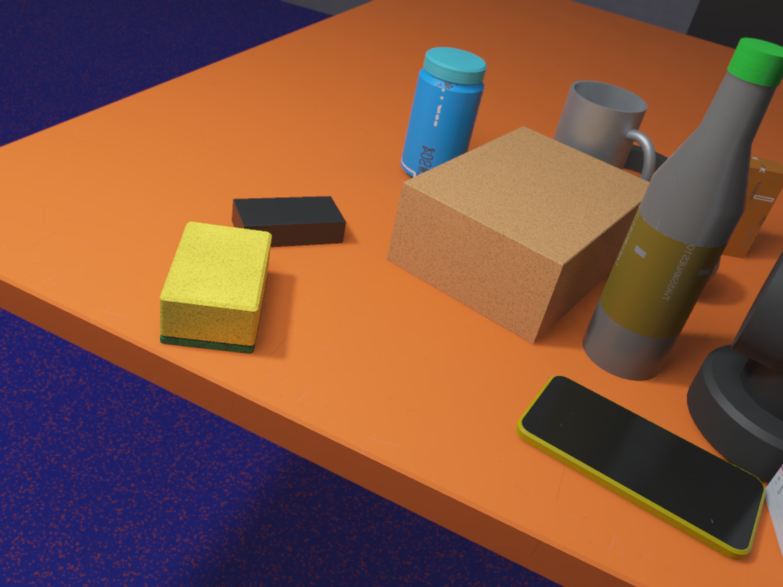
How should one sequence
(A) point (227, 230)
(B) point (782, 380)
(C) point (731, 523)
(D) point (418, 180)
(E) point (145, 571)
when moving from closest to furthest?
(C) point (731, 523) → (B) point (782, 380) → (A) point (227, 230) → (D) point (418, 180) → (E) point (145, 571)

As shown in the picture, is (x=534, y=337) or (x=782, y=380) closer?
(x=782, y=380)

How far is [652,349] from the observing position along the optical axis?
1.690ft

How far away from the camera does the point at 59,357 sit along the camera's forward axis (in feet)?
5.193

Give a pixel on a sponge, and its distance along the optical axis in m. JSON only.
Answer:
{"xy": [215, 289], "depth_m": 0.469}

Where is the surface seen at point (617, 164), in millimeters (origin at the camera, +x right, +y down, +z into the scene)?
(207, -119, 685)

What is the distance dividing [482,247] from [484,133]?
1.134 feet

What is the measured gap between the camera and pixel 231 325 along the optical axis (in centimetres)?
46.7

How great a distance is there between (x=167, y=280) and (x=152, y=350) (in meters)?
0.045

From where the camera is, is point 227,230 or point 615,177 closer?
point 227,230

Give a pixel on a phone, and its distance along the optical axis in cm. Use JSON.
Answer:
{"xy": [646, 465], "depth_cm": 45.4}

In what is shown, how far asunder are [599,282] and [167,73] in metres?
2.630

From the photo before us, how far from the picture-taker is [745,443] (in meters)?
0.466

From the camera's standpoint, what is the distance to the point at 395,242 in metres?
0.587

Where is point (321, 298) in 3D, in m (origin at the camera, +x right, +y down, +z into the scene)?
(-0.051, 0.004, 0.544)

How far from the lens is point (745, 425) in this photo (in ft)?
1.522

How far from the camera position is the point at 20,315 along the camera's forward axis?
1.674 feet

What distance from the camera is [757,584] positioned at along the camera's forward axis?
1.336ft

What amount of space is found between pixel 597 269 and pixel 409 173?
21.2 centimetres
